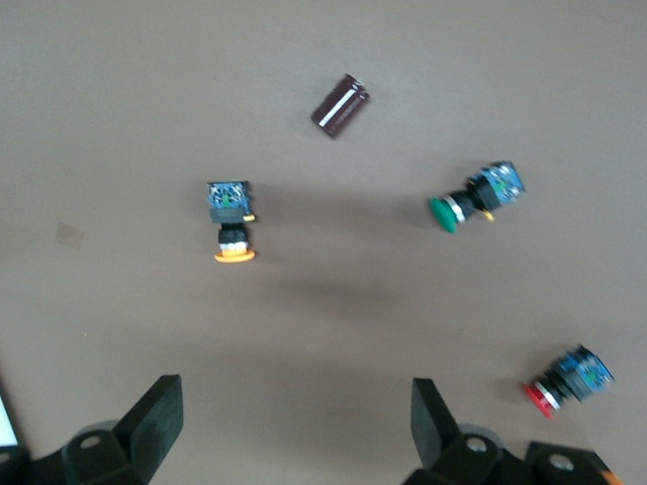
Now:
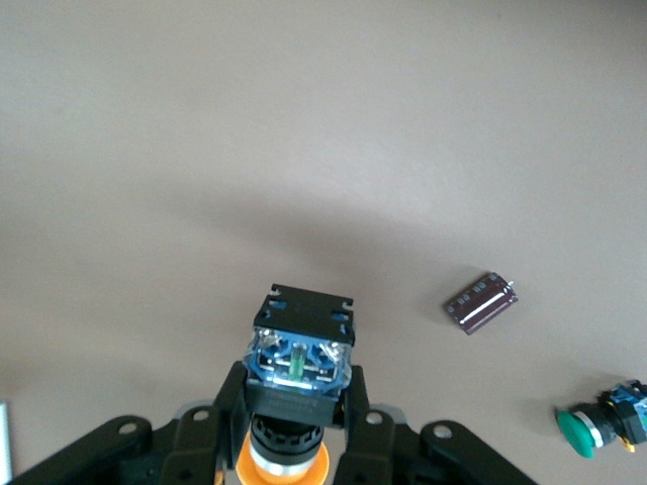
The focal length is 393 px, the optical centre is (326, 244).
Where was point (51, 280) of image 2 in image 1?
out of view
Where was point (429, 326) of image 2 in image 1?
[303, 141]
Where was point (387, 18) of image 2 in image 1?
out of view
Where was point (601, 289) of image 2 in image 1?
[452, 78]
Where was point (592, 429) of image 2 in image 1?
[454, 206]
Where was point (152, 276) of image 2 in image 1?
[56, 136]
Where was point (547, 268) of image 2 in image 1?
[400, 66]
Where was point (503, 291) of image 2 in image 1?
[354, 88]
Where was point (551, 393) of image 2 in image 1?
[424, 186]
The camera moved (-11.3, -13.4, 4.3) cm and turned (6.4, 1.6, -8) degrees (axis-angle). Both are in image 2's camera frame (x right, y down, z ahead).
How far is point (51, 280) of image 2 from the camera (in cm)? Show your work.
Same point in image 1: out of view, so can't triangulate
Depth by eye: about 36.8 cm
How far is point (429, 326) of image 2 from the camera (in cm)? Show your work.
Same point in image 1: (303, 141)
Lens distortion: small
Corrected for the turn = (303, 141) rotated by (-6.4, -1.6, 8) degrees = (304, 184)
Shift in y = 184 - 326 = -142 px
Pixels from centre = 184 - 244 = -60 px
Depth = (focal length * move down - pixels from centre * move ahead) / shift = (393 * (-13.4) - (-60) * 4.3) / (-142) = (-5266.2 - (-258)) / (-142) = -5008.2 / (-142) = 35.3 cm
